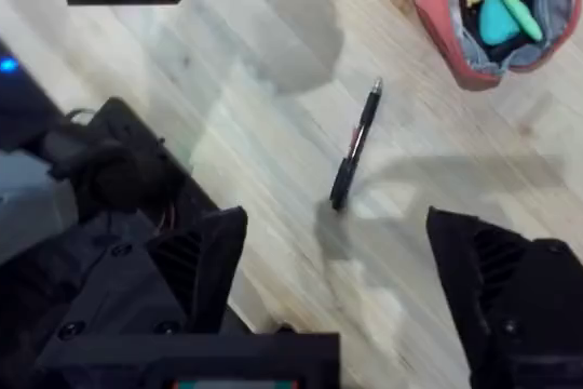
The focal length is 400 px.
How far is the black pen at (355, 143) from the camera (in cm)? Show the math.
True size ≈ 14.2 cm
Edge pixels: (334, 208), (378, 78)
Size in the image = √((378 − 334)² + (208 − 78)²) = 137 px
Depth = focal length × true size / size in the image = 400 × 14.2 / 137 = 41.5 cm
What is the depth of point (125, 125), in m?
0.463
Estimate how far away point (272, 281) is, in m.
0.452
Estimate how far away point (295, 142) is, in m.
0.432
